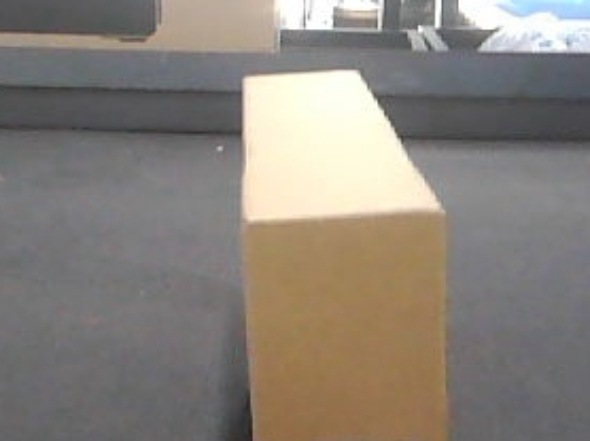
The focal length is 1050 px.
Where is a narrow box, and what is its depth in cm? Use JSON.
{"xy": [340, 266], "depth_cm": 28.5}
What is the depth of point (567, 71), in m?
0.99
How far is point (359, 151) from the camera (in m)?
0.34
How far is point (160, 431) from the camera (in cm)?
47.0
